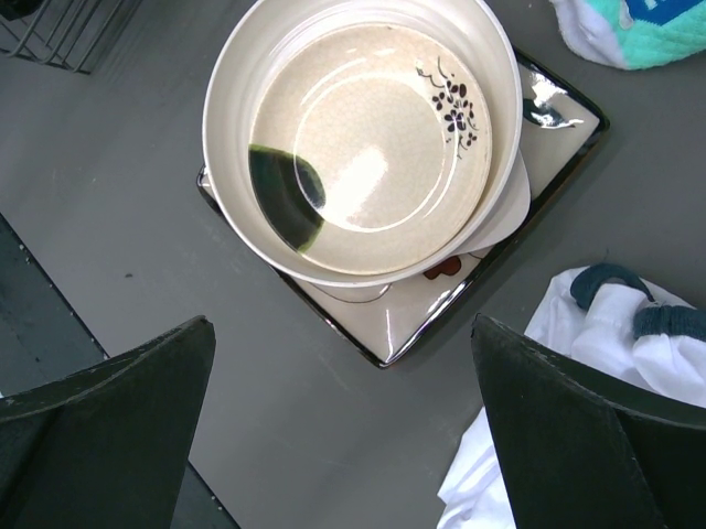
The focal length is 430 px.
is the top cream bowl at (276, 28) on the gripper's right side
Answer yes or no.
no
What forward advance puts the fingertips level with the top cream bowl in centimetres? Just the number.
21.7
